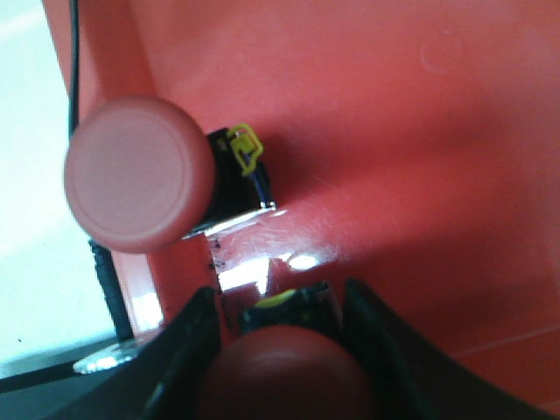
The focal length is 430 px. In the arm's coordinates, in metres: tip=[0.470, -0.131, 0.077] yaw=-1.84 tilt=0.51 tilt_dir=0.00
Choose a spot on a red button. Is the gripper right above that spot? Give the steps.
Red button: at (285, 376)
Going straight down, the gripper lands at: (288, 318)
Error right in the picture ≈ 0.003 m
Error up in the picture ≈ -0.008 m
Picture right, in the arm's axes = (cos(yaw), sin(yaw)) = (cos(-1.84), sin(-1.84)) = (-0.266, -0.964)
Picture up, in the arm's axes = (-sin(yaw), cos(yaw)) = (0.964, -0.266)
Move = error right * picture right + error up * picture up = 0.003 * (-0.266, -0.964) + (-0.008) * (0.964, -0.266) = (-0.009, -0.001) m
New position = tip + move = (0.470, -0.131) + (-0.009, -0.001) = (0.461, -0.132) m
Length of the move = sqrt((-0.009)^2 + (-0.001)^2) = 0.009 m
Lined up (within 0.02 m)? 0.009 < 0.02, so yes
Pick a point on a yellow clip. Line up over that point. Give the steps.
Yellow clip: at (244, 149)
Going straight down, the gripper lands at: (288, 318)
Error right in the picture ≈ -0.014 m
Error up in the picture ≈ 0.051 m
Picture right, in the arm's axes = (cos(yaw), sin(yaw)) = (cos(-1.84), sin(-1.84)) = (-0.266, -0.964)
Picture up, in the arm's axes = (-sin(yaw), cos(yaw)) = (0.964, -0.266)
Move = error right * picture right + error up * picture up = -0.014 * (-0.266, -0.964) + 0.051 * (0.964, -0.266) = (0.053, 0.000) m
New position = tip + move = (0.470, -0.131) + (0.053, 0.000) = (0.523, -0.131) m
Length of the move = sqrt(0.053^2 + 0.000^2) = 0.053 m
Lined up already (within 0.02 m)? 0.053 >= 0.02, so no
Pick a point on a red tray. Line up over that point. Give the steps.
Red tray: at (419, 131)
Going straight down, the gripper lands at: (288, 318)
Error right in the picture ≈ 0.047 m
Error up in the picture ≈ 0.064 m
Picture right, in the arm's axes = (cos(yaw), sin(yaw)) = (cos(-1.84), sin(-1.84)) = (-0.266, -0.964)
Picture up, in the arm's axes = (-sin(yaw), cos(yaw)) = (0.964, -0.266)
Move = error right * picture right + error up * picture up = 0.047 * (-0.266, -0.964) + 0.064 * (0.964, -0.266) = (0.049, -0.062) m
New position = tip + move = (0.470, -0.131) + (0.049, -0.062) = (0.519, -0.193) m
Length of the move = sqrt(0.049^2 + (-0.062)^2) = 0.079 m
Lined up already (within 0.02 m)? 0.079 >= 0.02, so no
